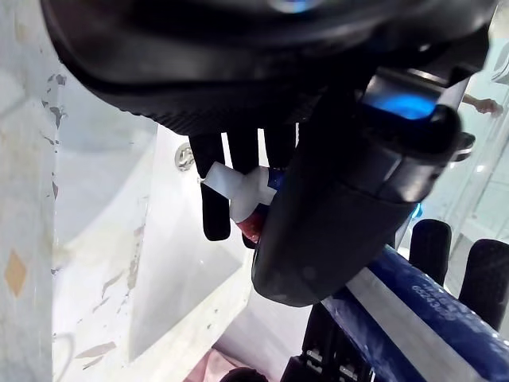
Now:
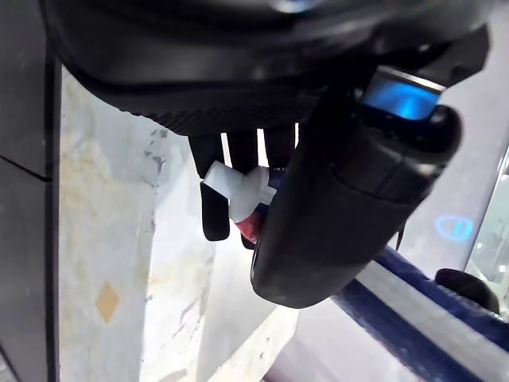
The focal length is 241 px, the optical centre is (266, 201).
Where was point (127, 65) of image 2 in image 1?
on the gripper
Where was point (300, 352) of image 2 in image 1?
[251, 323]
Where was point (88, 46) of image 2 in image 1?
on the gripper
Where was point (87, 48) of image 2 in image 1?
on the gripper
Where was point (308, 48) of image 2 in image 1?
on the gripper
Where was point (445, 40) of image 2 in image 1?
on the gripper
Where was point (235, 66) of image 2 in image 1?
on the gripper
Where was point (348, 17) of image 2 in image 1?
on the gripper
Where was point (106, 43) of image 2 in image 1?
on the gripper
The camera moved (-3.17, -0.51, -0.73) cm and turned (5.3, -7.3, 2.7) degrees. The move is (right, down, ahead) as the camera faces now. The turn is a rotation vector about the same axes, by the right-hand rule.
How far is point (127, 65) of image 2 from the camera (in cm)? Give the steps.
In image 1: it moves with the camera, so can't triangulate
Estimated depth ≈ 5.2 cm
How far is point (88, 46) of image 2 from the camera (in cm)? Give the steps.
In image 1: it moves with the camera, so can't triangulate
Estimated depth ≈ 5.1 cm
